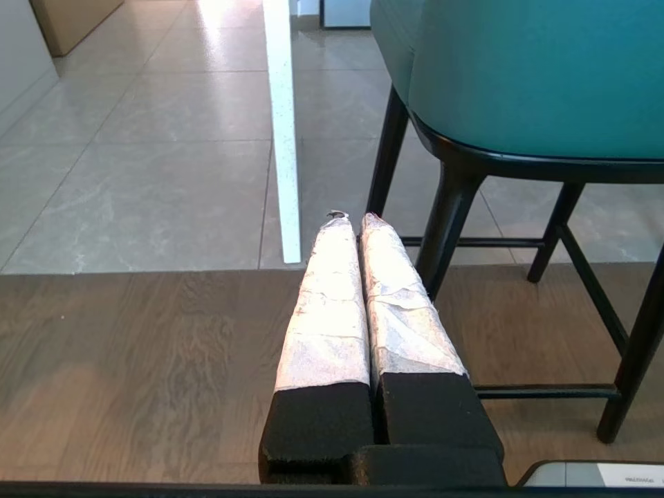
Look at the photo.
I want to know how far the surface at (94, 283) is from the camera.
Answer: 1036 mm
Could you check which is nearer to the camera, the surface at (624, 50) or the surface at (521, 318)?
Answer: The surface at (624, 50)
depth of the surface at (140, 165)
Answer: 1413 mm
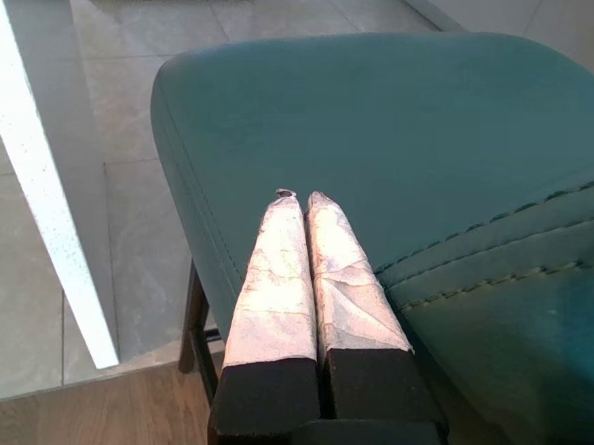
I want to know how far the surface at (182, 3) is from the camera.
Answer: 2034 mm
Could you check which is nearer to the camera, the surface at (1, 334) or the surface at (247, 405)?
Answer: The surface at (247, 405)
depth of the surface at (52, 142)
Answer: 485 mm
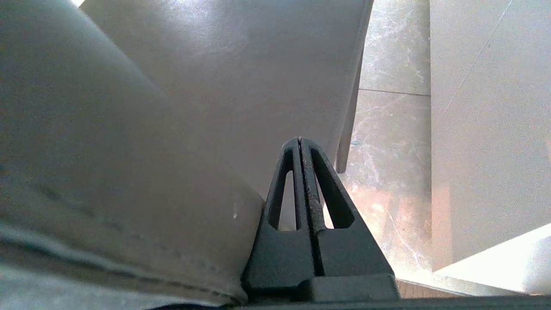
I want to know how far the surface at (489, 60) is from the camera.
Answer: 480 mm
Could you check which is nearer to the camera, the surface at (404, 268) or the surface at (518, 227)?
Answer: The surface at (518, 227)
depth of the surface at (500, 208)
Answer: 370 mm
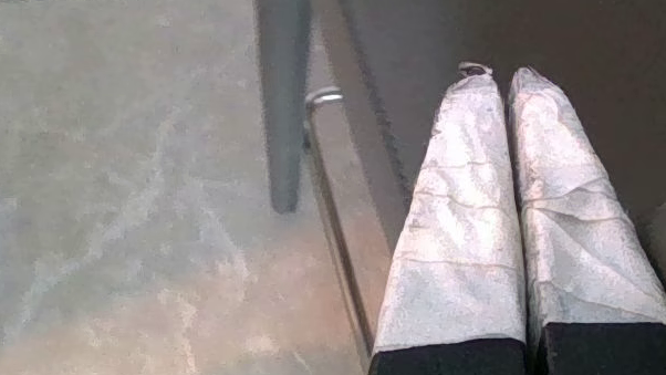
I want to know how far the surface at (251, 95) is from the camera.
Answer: 949 mm
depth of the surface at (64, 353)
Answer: 785 mm
